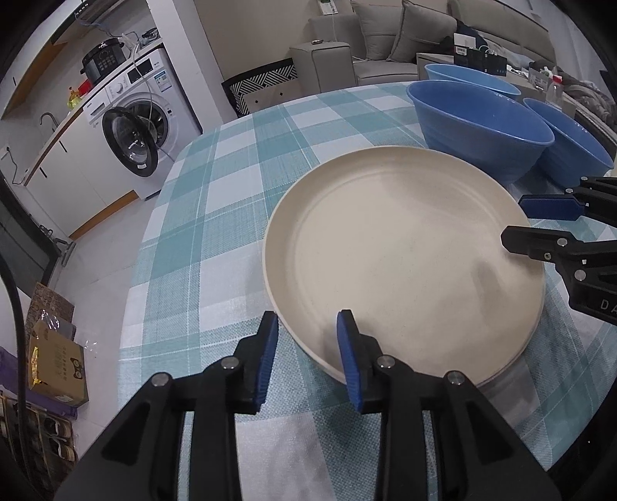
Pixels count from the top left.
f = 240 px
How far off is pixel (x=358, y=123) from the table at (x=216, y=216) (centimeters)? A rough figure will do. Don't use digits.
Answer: Twenty-five centimetres
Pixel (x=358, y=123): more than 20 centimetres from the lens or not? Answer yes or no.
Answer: Yes
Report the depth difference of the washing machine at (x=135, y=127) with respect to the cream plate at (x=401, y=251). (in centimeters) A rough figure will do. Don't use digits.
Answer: Sixty-one centimetres
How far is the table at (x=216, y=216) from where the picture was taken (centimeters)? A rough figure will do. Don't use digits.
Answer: Twenty-five centimetres
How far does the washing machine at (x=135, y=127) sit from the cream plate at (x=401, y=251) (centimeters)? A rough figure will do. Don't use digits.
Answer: One hundred twenty-three centimetres
